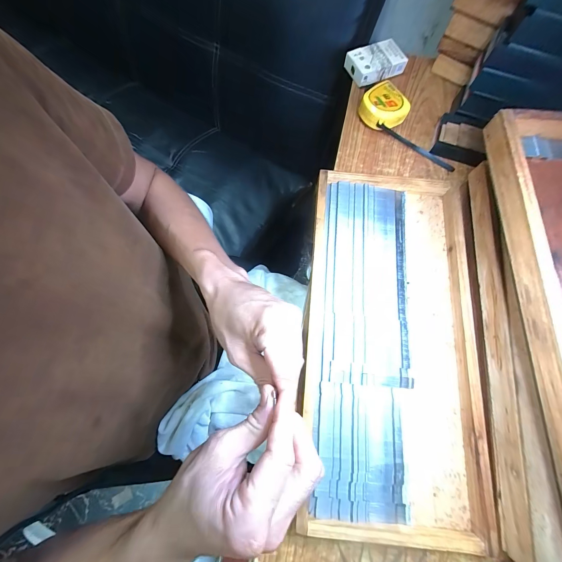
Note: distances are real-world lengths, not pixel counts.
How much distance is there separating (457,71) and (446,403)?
0.52 meters

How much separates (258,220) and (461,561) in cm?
74.6

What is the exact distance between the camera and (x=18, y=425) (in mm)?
177

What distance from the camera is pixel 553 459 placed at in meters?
0.21

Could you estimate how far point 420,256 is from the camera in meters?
0.37

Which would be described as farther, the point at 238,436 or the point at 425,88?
the point at 425,88

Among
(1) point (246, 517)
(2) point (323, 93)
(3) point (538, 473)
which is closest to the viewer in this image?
(1) point (246, 517)

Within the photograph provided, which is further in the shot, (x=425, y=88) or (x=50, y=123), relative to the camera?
(x=425, y=88)

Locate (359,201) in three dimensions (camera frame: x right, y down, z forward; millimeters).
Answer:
(114, -115, 383)

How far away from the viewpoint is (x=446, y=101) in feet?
1.47

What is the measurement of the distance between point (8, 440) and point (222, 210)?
2.265 feet

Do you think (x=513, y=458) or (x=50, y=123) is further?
(x=513, y=458)

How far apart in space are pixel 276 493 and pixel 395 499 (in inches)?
7.77

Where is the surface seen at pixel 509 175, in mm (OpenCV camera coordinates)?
(226, -105, 264)

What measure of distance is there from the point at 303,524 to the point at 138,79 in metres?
1.38

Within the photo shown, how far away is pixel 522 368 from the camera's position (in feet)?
0.86

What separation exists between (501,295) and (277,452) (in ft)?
0.96

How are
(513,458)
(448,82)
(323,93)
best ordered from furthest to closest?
(323,93), (448,82), (513,458)

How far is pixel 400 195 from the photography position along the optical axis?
392mm

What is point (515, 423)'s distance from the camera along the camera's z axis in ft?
0.86

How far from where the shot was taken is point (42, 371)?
0.637ft

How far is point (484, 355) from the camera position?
0.31m

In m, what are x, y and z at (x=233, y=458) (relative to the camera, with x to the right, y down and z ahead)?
(-0.035, 0.131, 0.197)
